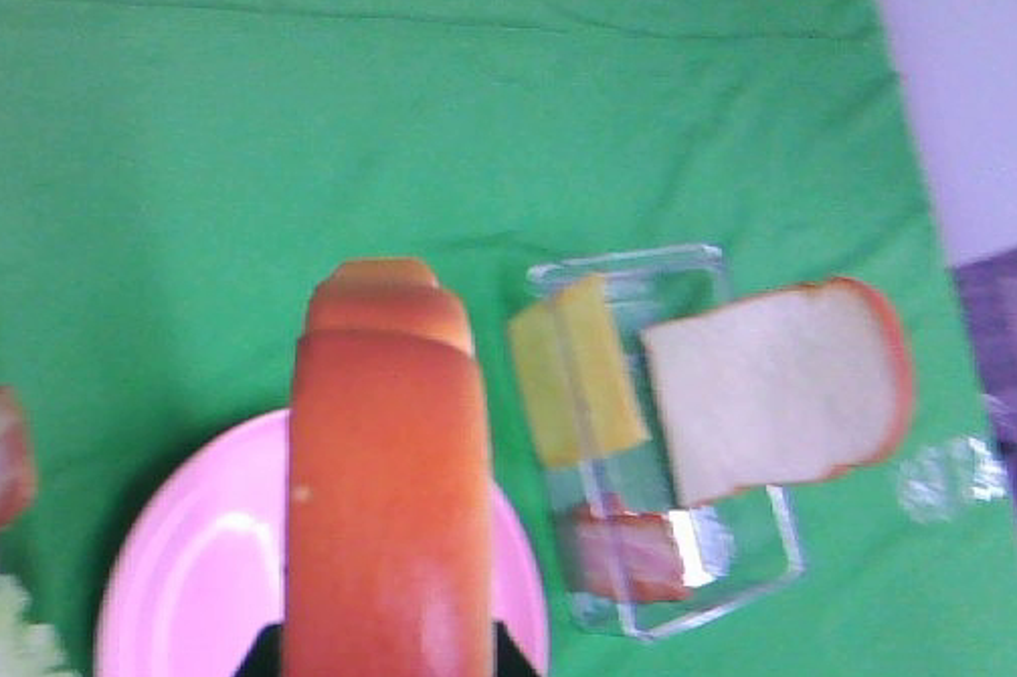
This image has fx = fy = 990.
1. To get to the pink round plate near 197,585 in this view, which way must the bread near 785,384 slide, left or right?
left
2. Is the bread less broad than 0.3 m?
Yes
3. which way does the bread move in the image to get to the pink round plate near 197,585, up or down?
down
